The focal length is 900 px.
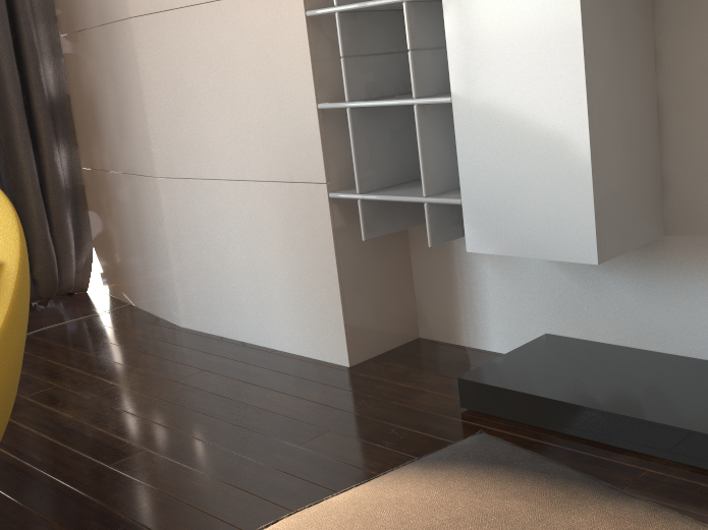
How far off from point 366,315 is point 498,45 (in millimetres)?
1279

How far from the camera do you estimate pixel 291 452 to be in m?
2.73

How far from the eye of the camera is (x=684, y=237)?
2.65 metres

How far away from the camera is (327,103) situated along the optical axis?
3.15 meters

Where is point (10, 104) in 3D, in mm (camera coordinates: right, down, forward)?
(-1688, -802, 4642)

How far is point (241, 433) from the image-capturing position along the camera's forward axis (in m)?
2.92

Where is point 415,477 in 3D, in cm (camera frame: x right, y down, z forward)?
(11, 37, 157)

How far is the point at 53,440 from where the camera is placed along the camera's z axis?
10.1 ft

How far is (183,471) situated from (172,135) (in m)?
1.70

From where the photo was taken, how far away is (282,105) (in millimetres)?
3321

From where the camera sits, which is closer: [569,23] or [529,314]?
[569,23]

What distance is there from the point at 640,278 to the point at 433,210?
0.70 metres

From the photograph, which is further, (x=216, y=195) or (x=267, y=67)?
(x=216, y=195)

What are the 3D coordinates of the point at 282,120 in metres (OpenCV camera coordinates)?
(-0.26, -0.54, 3.34)

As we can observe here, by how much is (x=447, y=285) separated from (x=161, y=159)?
4.72ft

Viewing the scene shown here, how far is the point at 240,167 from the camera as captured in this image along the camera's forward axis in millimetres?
3608

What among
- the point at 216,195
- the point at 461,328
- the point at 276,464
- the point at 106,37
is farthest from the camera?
the point at 106,37

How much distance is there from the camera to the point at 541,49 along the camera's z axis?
2419 mm

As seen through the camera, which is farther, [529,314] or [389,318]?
[389,318]

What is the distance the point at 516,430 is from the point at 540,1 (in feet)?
4.08

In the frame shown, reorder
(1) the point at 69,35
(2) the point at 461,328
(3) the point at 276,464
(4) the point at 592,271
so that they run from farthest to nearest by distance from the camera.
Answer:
(1) the point at 69,35 > (2) the point at 461,328 > (4) the point at 592,271 > (3) the point at 276,464

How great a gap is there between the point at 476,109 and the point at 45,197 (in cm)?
298

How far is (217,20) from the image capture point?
349cm
